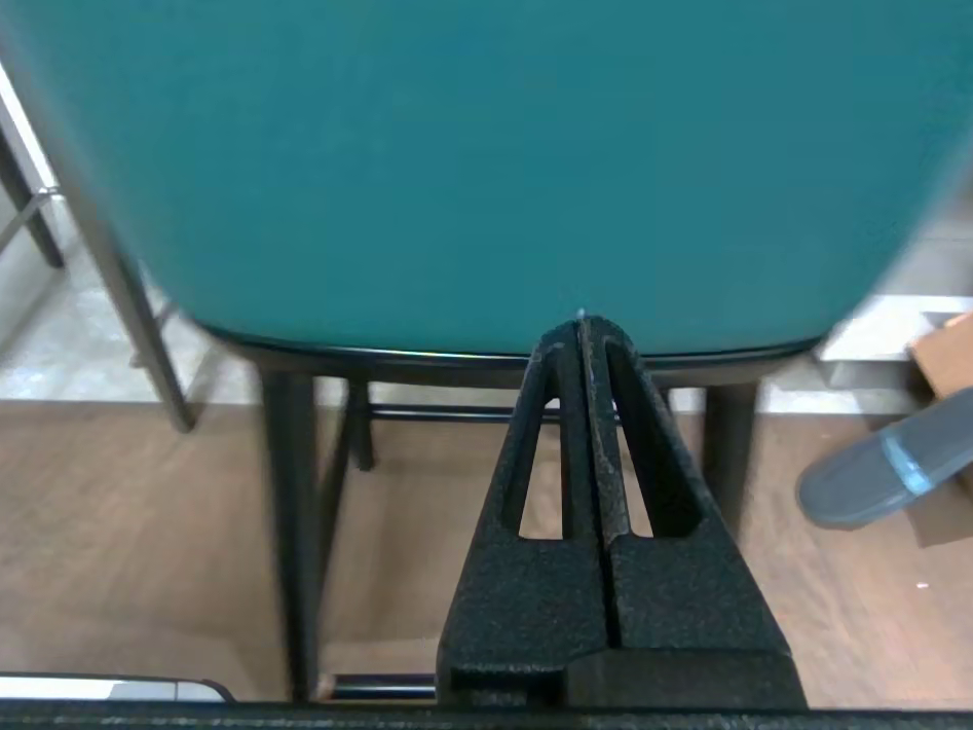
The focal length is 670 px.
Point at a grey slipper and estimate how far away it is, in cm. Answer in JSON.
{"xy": [859, 484], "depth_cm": 89.2}
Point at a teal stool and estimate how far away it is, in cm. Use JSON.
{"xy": [403, 171], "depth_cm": 21.6}
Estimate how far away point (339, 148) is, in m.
0.210
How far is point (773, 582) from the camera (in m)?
0.851
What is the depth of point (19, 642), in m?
0.753
